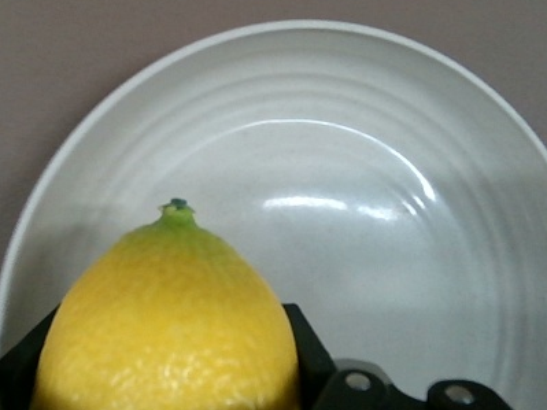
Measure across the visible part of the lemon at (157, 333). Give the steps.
Physical size ≈ 5.4 cm
Edges: (48, 333), (292, 333)
Apparent size = 292 − 48 = 244 px
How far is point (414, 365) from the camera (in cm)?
19.0
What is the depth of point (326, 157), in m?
0.190
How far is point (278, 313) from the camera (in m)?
0.124
